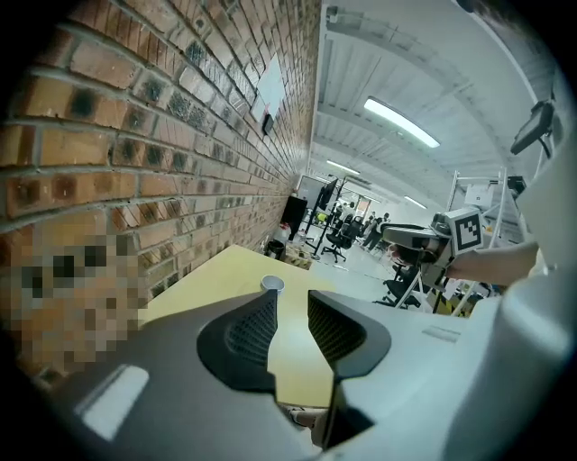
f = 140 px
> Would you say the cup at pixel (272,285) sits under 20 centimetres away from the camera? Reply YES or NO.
NO
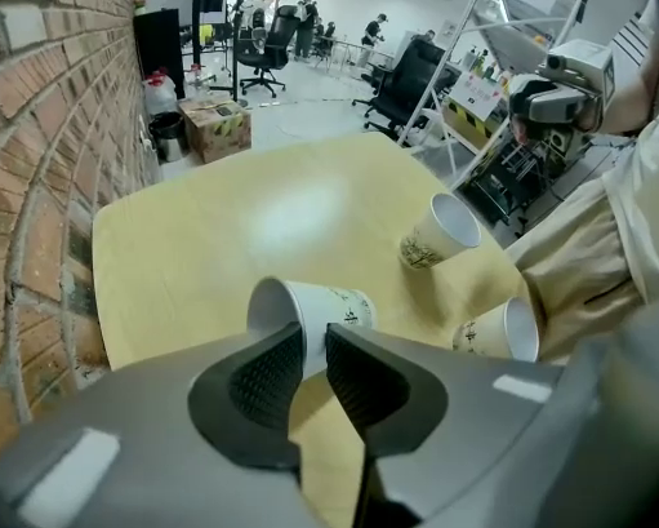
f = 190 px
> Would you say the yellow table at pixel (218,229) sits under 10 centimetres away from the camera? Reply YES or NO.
NO
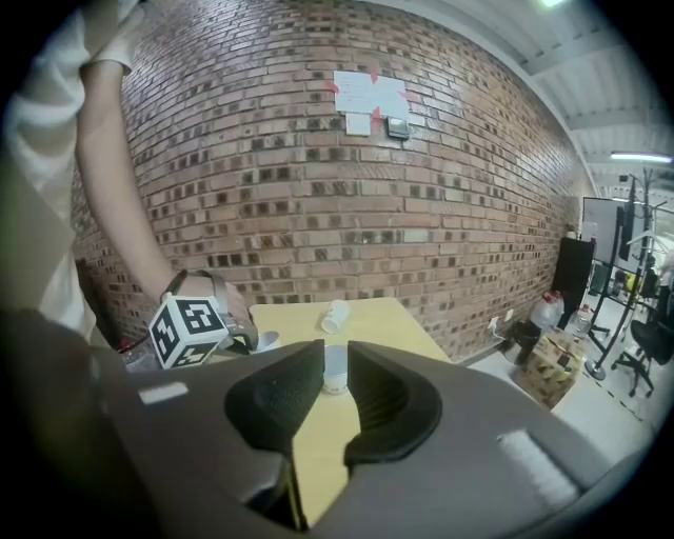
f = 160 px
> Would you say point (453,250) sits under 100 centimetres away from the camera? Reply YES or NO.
YES
